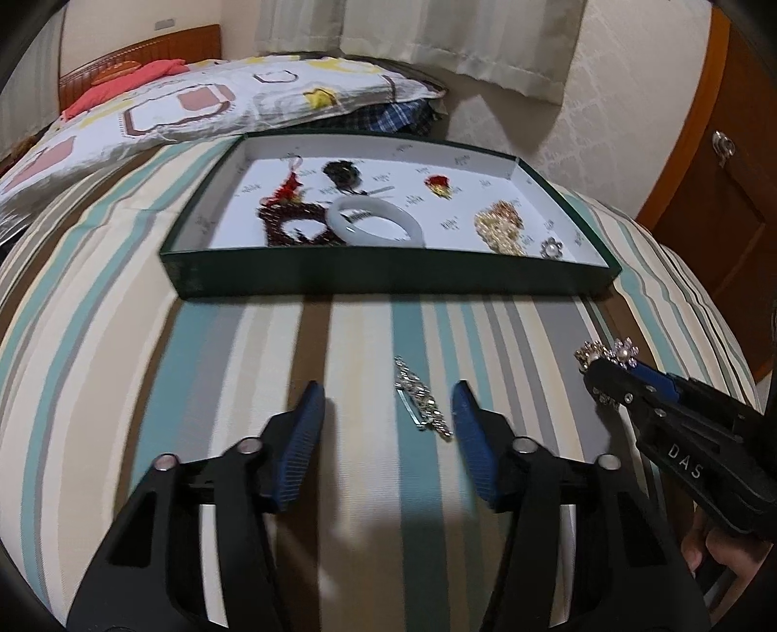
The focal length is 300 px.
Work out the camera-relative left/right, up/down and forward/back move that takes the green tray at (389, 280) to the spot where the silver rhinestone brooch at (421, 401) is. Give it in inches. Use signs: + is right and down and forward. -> 0.6, 2.3, -1.3
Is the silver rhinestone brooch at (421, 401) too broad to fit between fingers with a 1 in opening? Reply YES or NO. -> NO
